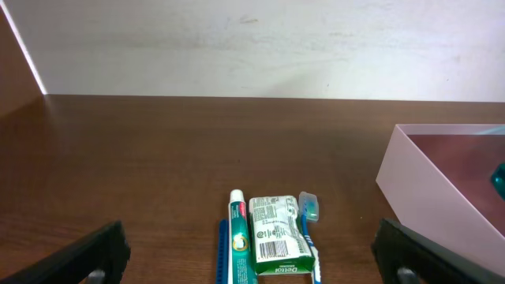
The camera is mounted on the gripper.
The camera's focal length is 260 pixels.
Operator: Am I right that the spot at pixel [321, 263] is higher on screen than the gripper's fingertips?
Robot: no
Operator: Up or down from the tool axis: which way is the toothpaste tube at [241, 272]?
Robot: down
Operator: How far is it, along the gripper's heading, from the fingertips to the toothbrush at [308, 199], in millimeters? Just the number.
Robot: 186
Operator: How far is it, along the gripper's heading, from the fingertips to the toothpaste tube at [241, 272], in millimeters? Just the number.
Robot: 89
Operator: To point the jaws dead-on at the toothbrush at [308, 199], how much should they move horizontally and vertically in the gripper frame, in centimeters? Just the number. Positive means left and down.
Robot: -6.9, 13.3
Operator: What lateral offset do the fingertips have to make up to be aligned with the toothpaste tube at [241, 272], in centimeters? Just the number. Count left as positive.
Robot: 1.0
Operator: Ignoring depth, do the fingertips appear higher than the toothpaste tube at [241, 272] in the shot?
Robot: yes
